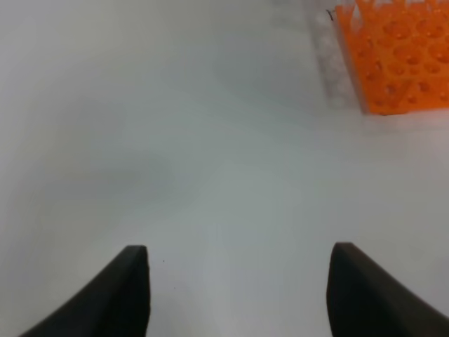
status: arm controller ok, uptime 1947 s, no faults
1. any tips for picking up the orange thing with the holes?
grip it gently by a solid edge, since the holes could snag a fingertip.
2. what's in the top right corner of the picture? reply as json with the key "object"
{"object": "orange item with a pattern of holes"}
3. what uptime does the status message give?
the uptime given is 1947 s.
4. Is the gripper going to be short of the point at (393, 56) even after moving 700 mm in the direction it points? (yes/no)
no
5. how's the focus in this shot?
a bit soft and blurry
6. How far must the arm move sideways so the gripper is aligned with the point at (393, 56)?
right by 166 mm
